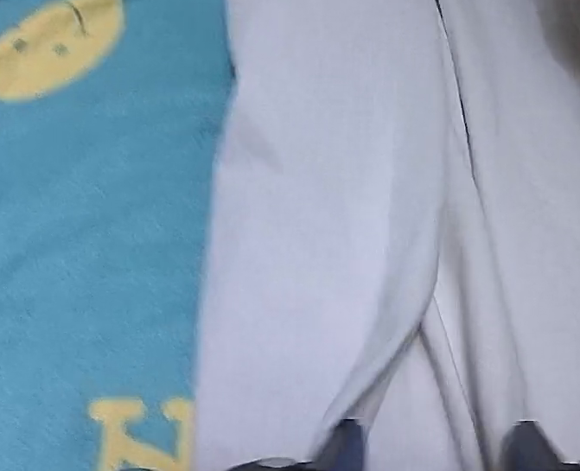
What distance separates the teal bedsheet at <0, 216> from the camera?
9.0 inches.

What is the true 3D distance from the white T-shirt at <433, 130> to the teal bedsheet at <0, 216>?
6.5 inches.

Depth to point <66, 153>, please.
9.6 inches.

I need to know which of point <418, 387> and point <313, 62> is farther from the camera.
Point <313, 62>.

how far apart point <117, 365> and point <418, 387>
3.8 inches.

